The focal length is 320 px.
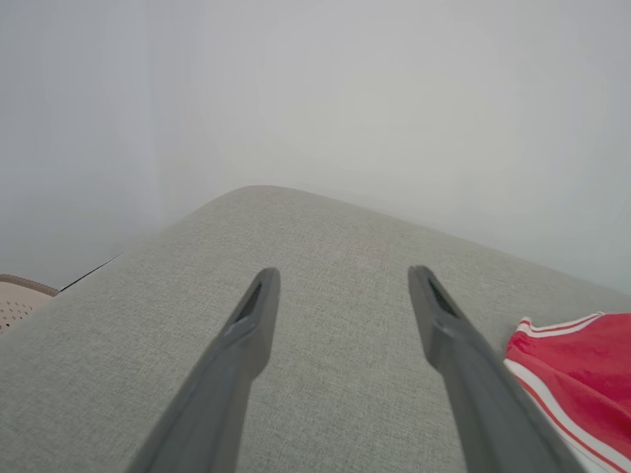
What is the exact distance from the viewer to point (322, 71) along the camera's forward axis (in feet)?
1.617

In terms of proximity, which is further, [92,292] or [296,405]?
[92,292]

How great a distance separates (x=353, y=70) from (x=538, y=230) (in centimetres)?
41.3

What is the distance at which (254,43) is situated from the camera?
1.637 feet

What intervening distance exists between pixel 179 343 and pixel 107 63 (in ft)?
1.719

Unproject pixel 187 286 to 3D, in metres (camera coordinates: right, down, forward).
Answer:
(-0.113, 0.044, 0.298)

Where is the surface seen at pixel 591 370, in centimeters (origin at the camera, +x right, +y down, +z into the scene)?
(22.0, 10.9, 23.5)

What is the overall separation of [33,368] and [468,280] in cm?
36.4

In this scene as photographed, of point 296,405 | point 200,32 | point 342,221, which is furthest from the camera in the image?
point 200,32

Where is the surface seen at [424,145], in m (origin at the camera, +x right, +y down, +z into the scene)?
(0.176, -0.149, 0.507)

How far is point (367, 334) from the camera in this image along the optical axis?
0.256 meters

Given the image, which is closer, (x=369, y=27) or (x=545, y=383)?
(x=545, y=383)

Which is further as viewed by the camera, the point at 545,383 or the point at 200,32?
the point at 200,32

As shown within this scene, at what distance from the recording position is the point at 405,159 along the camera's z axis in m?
0.524

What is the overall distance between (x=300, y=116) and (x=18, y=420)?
48.1 cm

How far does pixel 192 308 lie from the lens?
0.275 meters

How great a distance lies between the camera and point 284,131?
21.79 inches

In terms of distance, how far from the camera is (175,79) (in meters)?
0.560

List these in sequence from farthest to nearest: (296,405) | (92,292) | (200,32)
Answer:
(200,32)
(92,292)
(296,405)

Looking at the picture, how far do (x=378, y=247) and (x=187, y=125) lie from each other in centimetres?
44.4

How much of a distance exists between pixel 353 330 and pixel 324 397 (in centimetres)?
5.8

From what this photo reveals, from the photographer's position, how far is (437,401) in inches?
8.50

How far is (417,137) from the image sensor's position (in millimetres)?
503
